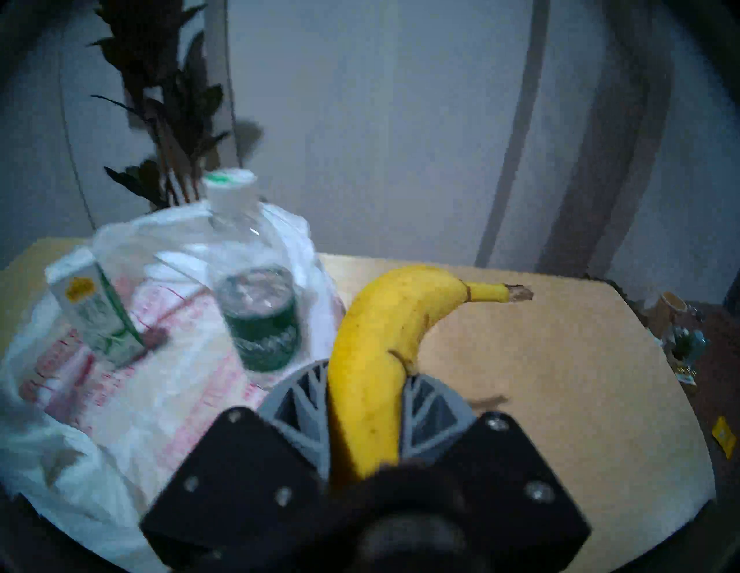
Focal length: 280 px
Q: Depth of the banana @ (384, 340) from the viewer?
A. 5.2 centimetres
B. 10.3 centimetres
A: B
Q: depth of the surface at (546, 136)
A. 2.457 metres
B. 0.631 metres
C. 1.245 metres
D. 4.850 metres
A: C
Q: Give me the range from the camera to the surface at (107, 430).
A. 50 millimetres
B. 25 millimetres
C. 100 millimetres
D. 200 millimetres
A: D
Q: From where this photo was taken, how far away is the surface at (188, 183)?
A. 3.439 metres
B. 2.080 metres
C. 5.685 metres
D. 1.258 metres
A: D
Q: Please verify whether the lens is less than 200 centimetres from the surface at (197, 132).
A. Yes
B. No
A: A
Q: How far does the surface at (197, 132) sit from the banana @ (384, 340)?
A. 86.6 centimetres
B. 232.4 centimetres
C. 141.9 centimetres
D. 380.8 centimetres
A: C
